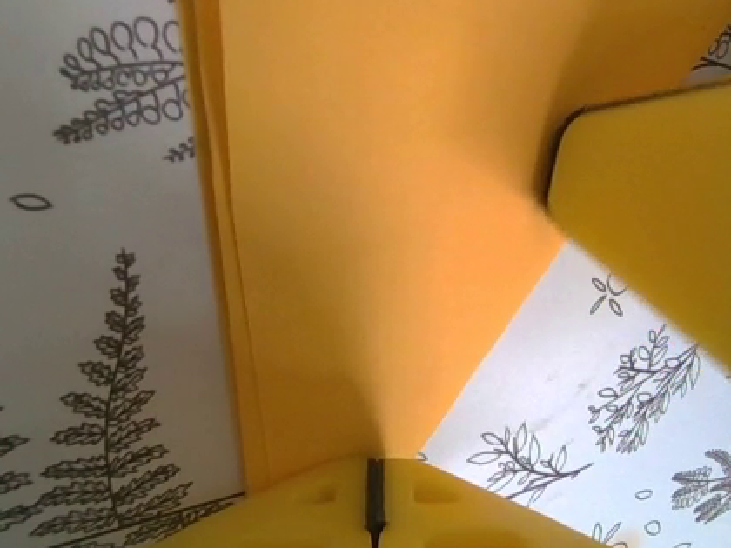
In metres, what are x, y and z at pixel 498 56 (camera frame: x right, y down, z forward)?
(0.016, -0.026, 0.081)

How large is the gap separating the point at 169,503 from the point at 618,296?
0.075m

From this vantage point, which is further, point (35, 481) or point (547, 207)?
point (547, 207)

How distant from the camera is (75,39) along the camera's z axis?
0.059 meters

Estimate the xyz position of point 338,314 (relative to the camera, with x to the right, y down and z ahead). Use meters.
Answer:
(-0.003, 0.005, 0.083)

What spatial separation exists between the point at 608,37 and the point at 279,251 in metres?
0.053

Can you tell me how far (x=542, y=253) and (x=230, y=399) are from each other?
0.048 meters

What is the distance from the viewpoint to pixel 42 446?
0.232 feet

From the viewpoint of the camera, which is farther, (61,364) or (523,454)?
(523,454)

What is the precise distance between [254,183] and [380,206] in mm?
16

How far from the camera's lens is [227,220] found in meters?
0.072

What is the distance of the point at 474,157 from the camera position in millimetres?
85

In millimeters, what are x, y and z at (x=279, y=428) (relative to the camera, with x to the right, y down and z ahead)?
(-11, 19, 84)

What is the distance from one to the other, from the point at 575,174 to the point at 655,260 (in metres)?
0.016

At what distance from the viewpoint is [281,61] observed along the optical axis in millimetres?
68

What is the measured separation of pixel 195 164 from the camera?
6.8cm

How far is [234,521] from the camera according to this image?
0.244 feet

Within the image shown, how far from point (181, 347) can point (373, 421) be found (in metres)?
0.030

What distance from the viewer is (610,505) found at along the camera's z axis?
132 millimetres

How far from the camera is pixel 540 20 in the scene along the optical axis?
0.082m

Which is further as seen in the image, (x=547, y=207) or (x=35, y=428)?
(x=547, y=207)
